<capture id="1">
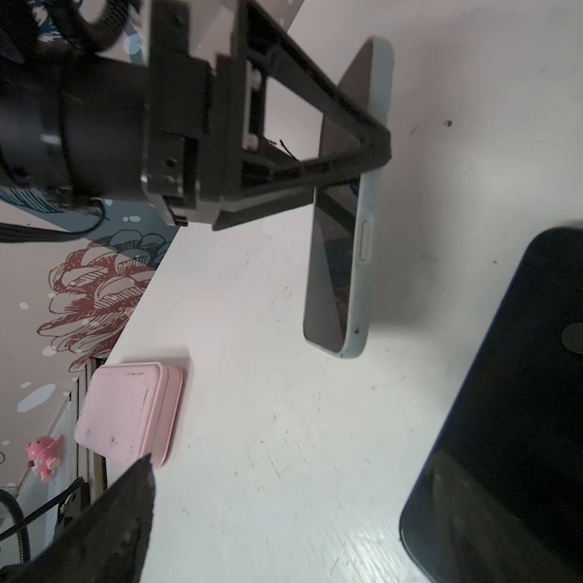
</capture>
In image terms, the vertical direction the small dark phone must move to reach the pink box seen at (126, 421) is down.
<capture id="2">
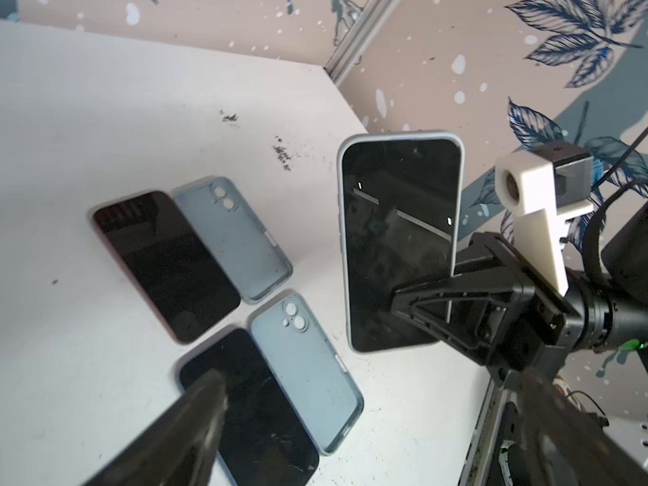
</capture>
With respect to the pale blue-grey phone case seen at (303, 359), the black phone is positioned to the left in the frame.
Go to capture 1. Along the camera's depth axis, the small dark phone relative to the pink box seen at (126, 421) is closer.
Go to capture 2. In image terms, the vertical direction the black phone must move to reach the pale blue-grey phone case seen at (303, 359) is down.
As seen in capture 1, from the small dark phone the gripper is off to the left.
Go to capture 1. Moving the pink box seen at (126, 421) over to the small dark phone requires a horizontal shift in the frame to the right.
